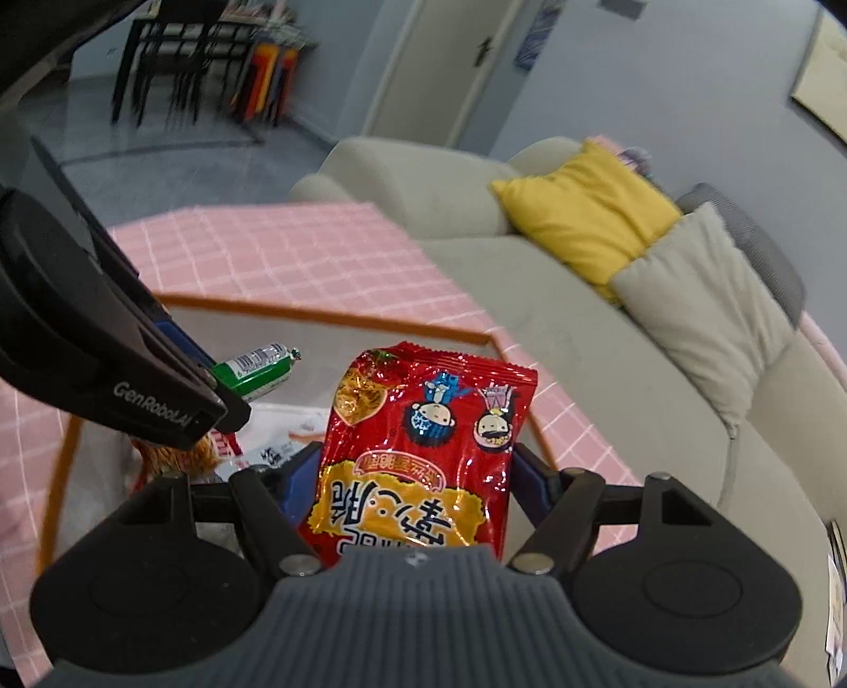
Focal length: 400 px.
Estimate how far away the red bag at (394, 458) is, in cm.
13.8
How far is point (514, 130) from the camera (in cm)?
132.9
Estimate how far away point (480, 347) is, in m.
0.331
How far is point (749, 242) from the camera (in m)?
0.751
